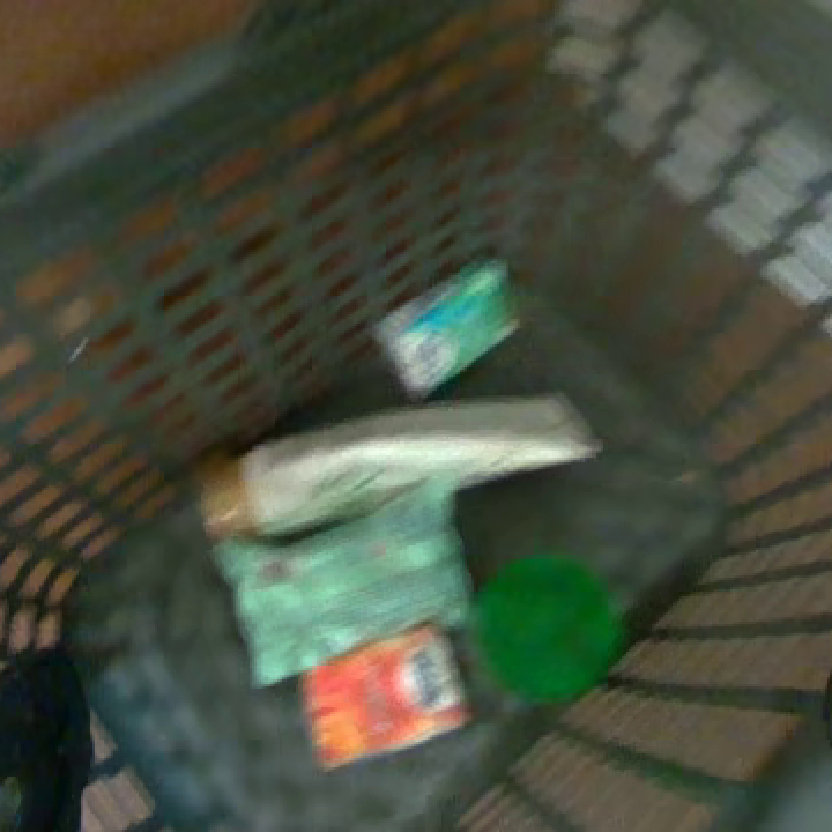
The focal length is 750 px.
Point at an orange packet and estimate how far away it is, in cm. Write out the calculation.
Pixel: (384, 696)
Opposite edges: (310, 722), (457, 673)
Span in pixels = √((457 - 310)² + (722 - 673)²) = 155 px
True span ≈ 8.0 cm
Distance = focal length · true span / span in pixels = 750 · 8.0 / 155 = 38.7 cm
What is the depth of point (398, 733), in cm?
38.8
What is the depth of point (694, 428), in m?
0.446
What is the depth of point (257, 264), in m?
0.331
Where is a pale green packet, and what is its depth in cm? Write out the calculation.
Pixel: (333, 590)
Opposite edges: (238, 615), (458, 546)
Span in pixels = √((458 - 238)² + (615 - 546)²) = 231 px
True span ≈ 12.7 cm
Distance = focal length · true span / span in pixels = 750 · 12.7 / 231 = 41.2 cm
